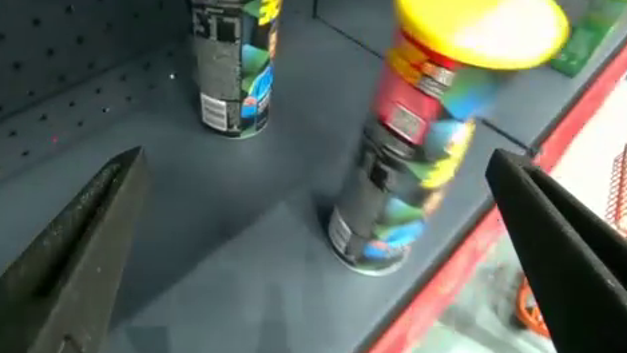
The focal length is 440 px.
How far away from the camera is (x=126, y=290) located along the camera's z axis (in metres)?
0.286

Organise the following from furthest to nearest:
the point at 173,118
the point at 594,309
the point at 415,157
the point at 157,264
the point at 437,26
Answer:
1. the point at 173,118
2. the point at 157,264
3. the point at 415,157
4. the point at 437,26
5. the point at 594,309

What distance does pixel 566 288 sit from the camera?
0.095m

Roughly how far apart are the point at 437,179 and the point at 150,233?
0.675 feet

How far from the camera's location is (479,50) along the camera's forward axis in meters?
0.168

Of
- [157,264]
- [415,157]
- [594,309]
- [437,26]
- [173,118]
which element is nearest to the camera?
[594,309]

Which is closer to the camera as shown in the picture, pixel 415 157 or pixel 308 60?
pixel 415 157

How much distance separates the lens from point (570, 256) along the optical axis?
0.094 meters

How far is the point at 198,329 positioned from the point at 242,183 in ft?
0.403

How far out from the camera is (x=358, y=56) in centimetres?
48.9

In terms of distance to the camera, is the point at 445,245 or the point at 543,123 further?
the point at 543,123

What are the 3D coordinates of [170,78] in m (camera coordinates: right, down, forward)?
(-0.135, -0.093, 0.408)

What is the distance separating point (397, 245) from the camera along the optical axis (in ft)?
0.958

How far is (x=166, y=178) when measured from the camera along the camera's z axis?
0.347 m

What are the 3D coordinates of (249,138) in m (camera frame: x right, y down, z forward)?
(-0.057, -0.034, 0.389)

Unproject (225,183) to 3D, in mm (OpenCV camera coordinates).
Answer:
(-72, 6, 354)

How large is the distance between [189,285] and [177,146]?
0.127m

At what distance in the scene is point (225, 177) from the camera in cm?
35.9

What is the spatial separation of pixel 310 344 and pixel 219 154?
0.173 m

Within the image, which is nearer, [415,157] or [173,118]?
[415,157]

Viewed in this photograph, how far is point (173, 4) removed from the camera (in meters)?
0.379

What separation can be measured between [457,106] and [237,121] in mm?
222

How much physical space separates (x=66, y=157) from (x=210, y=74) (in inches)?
5.41
